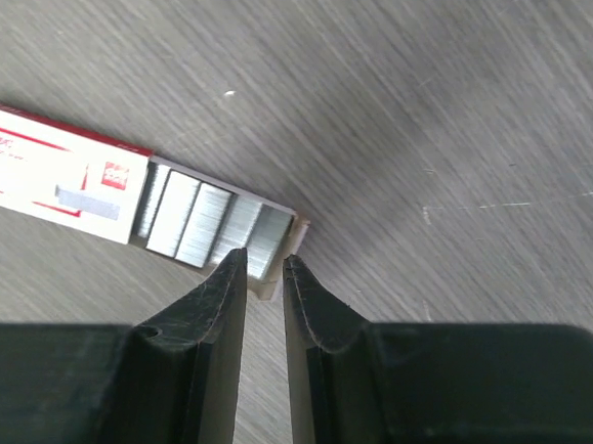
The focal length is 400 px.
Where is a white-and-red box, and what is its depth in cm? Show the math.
Position in the image: (68, 175)
Opposite edges: (33, 214), (61, 123)
Size in pixels = √((61 − 33)² + (214 − 123)²) = 95 px
Actual size ≈ 3.9 cm
Distance = focal length × actual size ÷ size in pixels = 400 × 3.9 ÷ 95 = 16.4 cm
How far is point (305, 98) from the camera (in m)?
0.156
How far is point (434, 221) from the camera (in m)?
0.171
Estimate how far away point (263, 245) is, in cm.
17.2
